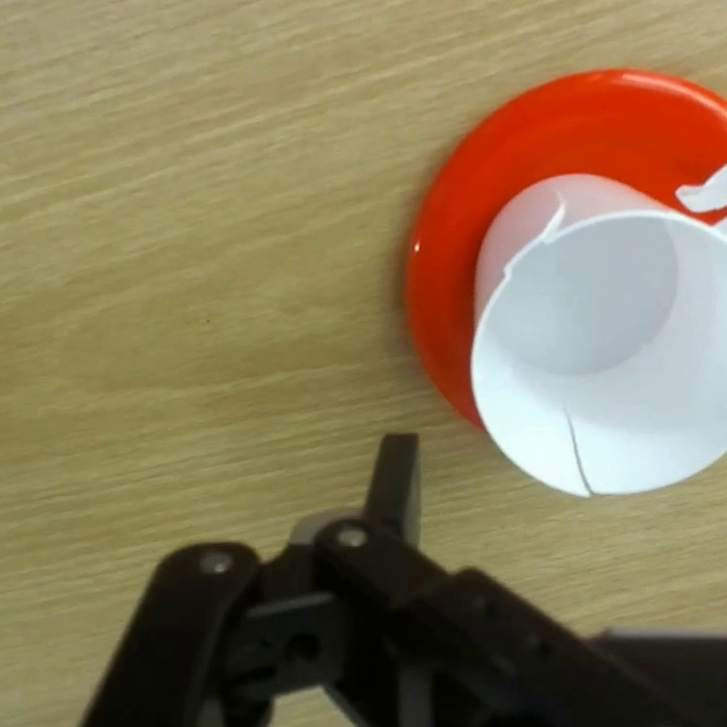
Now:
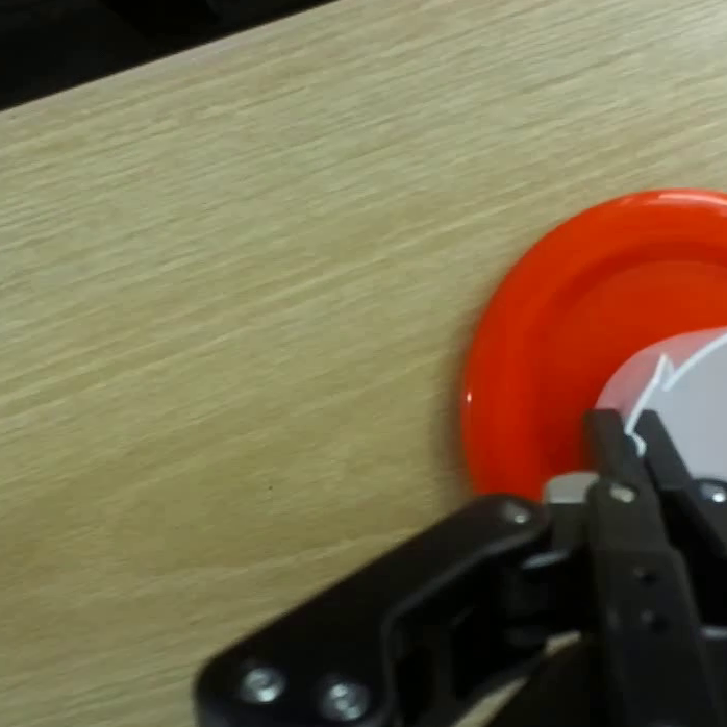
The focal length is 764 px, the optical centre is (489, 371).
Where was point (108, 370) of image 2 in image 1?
[42, 200]
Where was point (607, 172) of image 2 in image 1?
[545, 28]
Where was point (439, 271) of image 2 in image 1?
[369, 121]
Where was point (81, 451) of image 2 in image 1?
[23, 276]
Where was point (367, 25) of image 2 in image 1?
out of view
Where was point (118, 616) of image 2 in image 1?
[72, 425]
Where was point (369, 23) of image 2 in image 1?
out of view
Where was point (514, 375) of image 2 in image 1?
[438, 231]
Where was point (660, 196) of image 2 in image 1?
[595, 59]
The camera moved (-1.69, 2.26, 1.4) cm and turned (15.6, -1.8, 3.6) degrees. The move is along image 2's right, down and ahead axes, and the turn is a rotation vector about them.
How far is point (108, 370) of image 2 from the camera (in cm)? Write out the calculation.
Same point in image 1: (42, 200)
Lens distortion: small
With the camera's turn undone = (42, 200) rotated by (-15.6, 1.8, -3.6) degrees = (78, 438)
Shift in y = 438 - 370 = 68 px
Pixels from centre = 438 - 371 = 67 px
Depth = (focal length * move down - pixels from centre * move ahead) / shift = (764 * 2.26 - 67 * 1.4) / 68 = (1726.64 - 93.8) / 68 = 1632.84 / 68 = 24.0 cm
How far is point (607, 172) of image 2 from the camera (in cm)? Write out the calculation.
Same point in image 1: (545, 28)
Lens distortion: small
With the camera's turn undone = (545, 28) rotated by (-15.6, 1.8, -3.6) degrees = (550, 252)
Shift in y = 252 - 172 = 80 px
Pixels from centre = 252 - 371 = -119 px
Depth = (focal length * move down - pixels from centre * move ahead) / shift = (764 * 2.26 - (-119) * 1.4) / 80 = (1726.64 - (-166.6)) / 80 = 1893.24 / 80 = 23.7 cm
